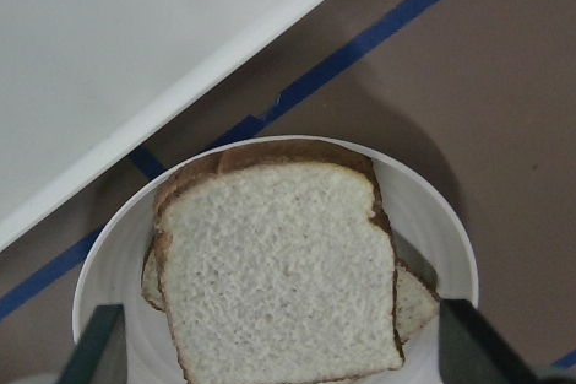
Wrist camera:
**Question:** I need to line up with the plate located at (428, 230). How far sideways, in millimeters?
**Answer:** right: 82

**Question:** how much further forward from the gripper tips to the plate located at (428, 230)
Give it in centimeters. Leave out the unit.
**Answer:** 12.2

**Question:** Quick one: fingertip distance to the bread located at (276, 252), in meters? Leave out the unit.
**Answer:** 0.084

